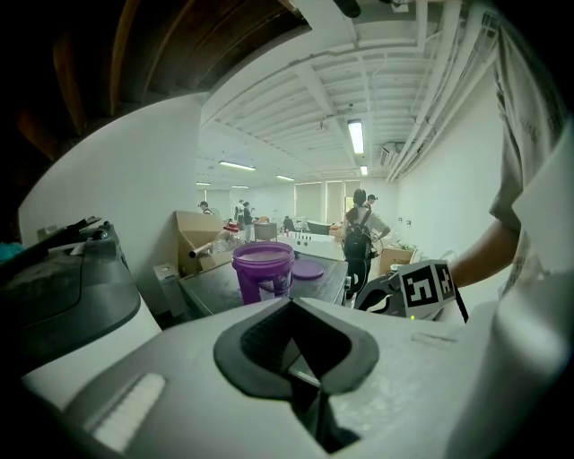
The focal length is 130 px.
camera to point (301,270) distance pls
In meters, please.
0.559
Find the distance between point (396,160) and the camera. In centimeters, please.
241.2
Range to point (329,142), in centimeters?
263.1
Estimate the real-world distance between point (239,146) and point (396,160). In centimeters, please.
366.6
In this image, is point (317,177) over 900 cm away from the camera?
No
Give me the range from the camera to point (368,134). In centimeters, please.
197.2
